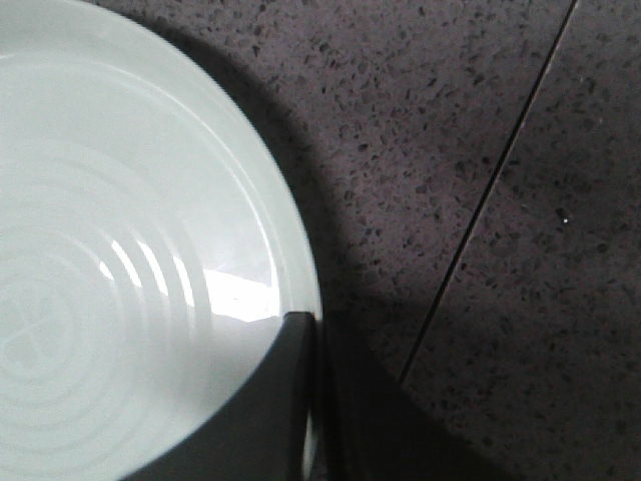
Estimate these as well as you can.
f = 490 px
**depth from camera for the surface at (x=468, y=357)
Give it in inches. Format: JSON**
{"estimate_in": 5.2}

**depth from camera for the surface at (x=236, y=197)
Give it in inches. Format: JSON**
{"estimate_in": 5.3}

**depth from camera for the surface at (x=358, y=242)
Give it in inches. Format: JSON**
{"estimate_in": 5.4}

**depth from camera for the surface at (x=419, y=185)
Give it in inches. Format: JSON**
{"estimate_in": 5.3}

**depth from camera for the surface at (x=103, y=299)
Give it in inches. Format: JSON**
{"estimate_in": 5.5}

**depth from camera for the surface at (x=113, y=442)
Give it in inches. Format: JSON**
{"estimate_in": 5.5}

